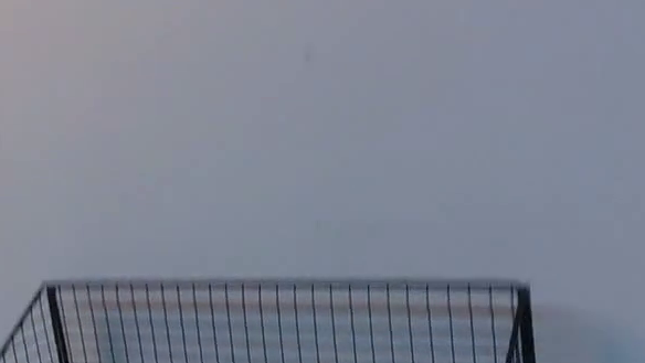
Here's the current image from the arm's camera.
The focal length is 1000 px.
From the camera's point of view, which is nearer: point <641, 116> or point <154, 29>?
Point <641, 116>

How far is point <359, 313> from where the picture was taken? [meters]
0.678 metres

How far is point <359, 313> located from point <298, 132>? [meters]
0.129 metres

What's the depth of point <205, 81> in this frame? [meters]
0.675 metres

